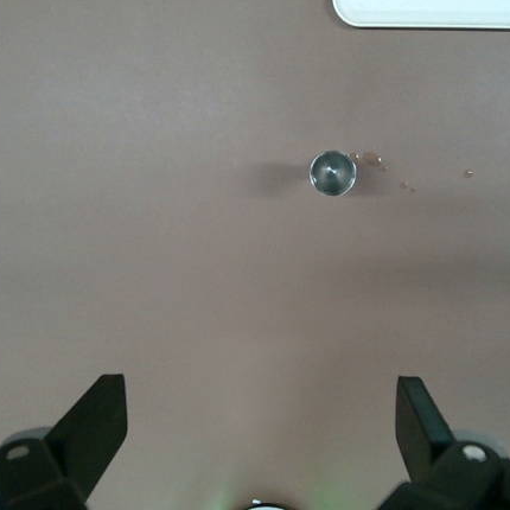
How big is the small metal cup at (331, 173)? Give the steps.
True size ≈ 4.8 cm
Endpoints: (310, 173), (356, 173)
Size in the image = 356 - 310 = 46 px
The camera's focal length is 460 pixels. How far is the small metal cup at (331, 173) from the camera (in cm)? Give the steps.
Depth = focal length · true size / size in the image = 460 · 4.8 / 46 = 48.0 cm
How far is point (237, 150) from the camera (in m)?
0.587
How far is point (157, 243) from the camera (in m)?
0.612
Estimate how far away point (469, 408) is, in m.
0.647
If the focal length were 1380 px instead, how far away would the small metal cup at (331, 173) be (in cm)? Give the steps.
Depth = focal length · true size / size in the image = 1380 · 4.8 / 46 = 144.0 cm
